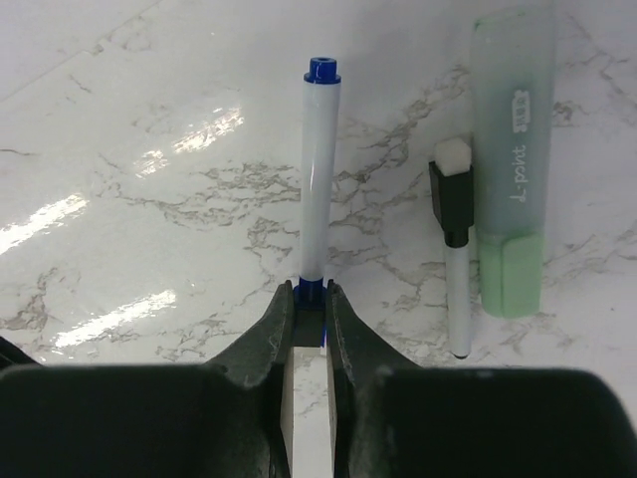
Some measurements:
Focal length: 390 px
Input: Determine whether point (375, 444) is positioned at a distance of less than 110 millimeters from the camera.
[a] Yes
[b] No
Output: a
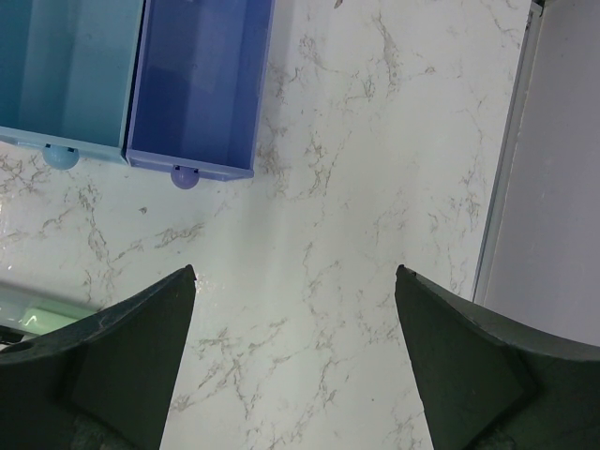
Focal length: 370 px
Input: Determine whether point (215, 313) is positioned at a distance of less than 200 millimeters from the camera.
[a] No
[b] Yes
Output: a
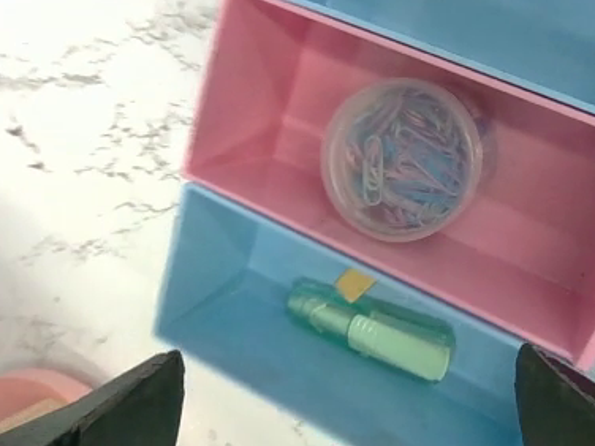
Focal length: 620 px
Input: Determine whether point (415, 309) is positioned at a distance of less than 100 millimeters from the camera.
[a] Yes
[b] No
Output: b
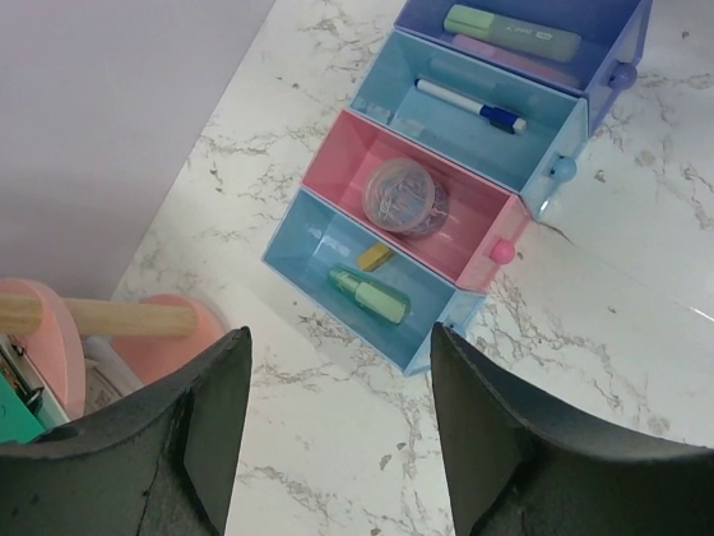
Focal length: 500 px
Input: Determine whether point (8, 296) is positioned at a distance of less than 800 millimeters from the camera.
[a] No
[b] Yes
Output: b
